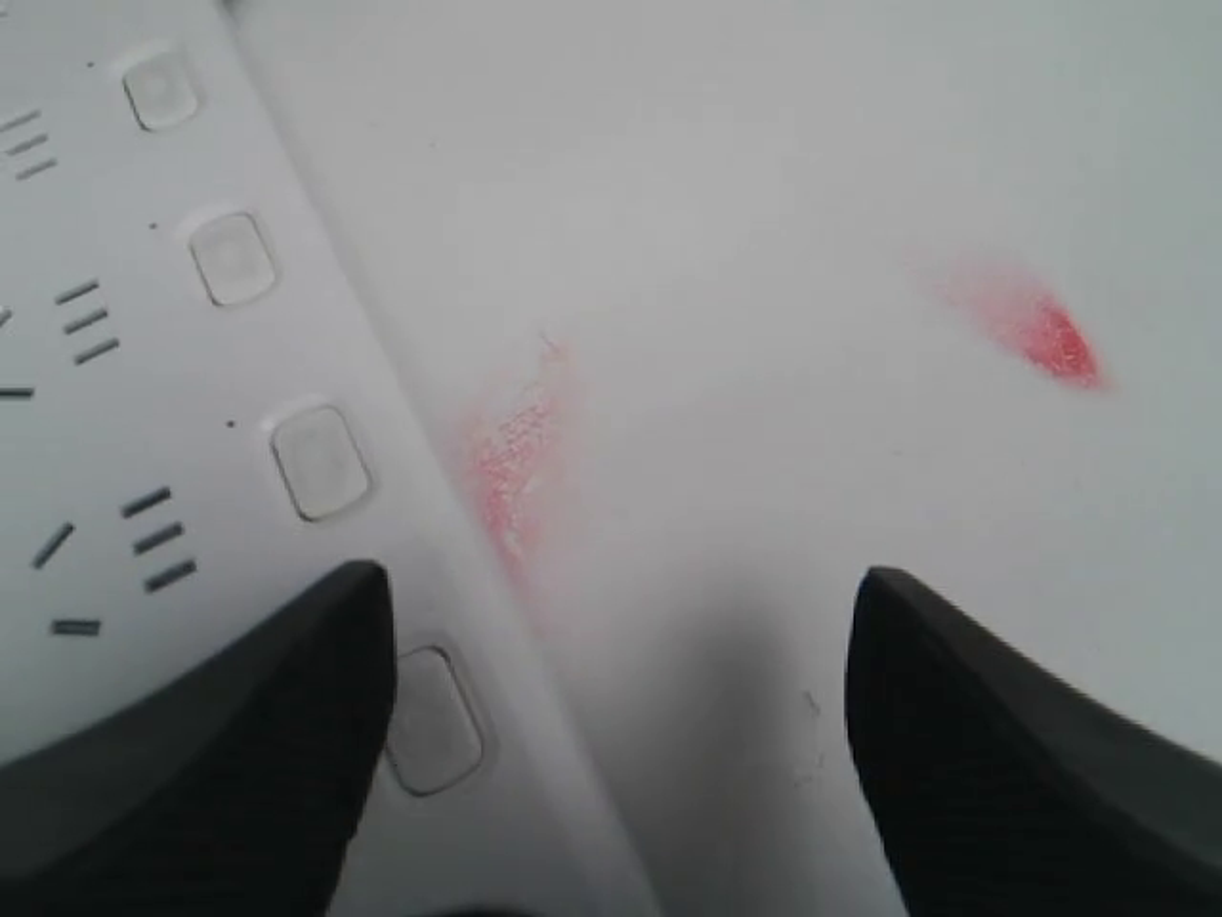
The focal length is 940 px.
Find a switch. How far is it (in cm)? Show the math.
Location: (319, 463)
Opposite edges: (283, 478), (356, 447)
Apparent size = sqrt((356 - 283)^2 + (478 - 447)^2) = 79 px
Physical size: about 1.2 cm
Depth = focal length * physical size / apparent size = 940 * 1.2 / 79 = 14.3 cm
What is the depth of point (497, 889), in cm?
12.0
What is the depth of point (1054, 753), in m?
0.075
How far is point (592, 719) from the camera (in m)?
0.153
